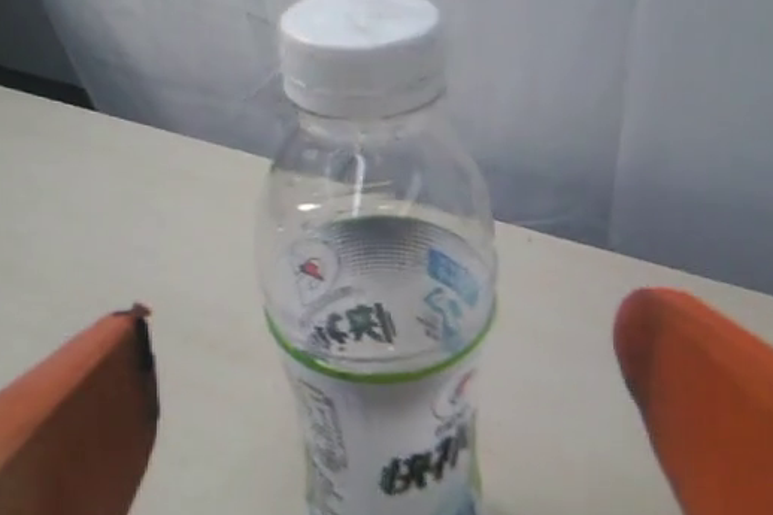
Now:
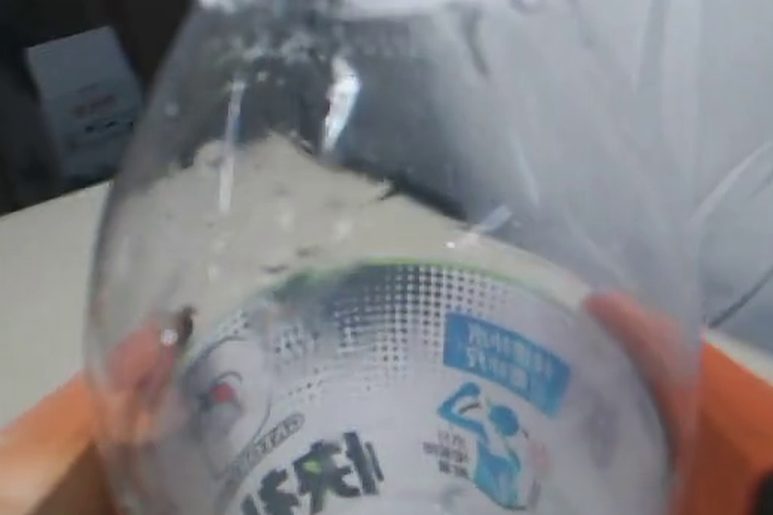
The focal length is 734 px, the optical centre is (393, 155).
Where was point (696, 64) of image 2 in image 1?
out of view
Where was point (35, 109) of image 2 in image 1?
out of view
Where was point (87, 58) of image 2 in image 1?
out of view
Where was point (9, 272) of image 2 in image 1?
out of view
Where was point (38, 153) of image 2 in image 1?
out of view
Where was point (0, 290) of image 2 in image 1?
out of view
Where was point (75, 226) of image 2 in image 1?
out of view
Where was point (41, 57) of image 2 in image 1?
out of view
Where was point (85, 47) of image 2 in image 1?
out of view
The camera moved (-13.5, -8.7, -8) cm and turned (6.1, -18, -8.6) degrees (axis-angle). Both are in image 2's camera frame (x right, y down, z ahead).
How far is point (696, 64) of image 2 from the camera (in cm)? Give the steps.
Match in image 1: out of view, so can't triangulate
Estimated depth ≈ 57.7 cm
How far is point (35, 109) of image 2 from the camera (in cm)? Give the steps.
Match in image 1: out of view, so can't triangulate
Estimated depth ≈ 173.6 cm
